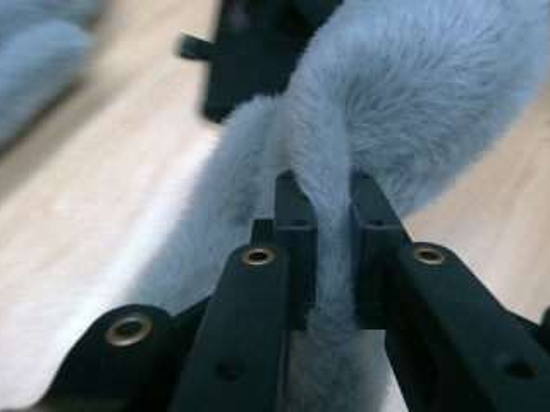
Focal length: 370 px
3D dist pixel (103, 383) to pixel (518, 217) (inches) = 7.7
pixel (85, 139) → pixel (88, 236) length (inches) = 2.0
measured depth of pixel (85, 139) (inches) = 7.2
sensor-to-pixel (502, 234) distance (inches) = 6.9
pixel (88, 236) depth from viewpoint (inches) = 6.4
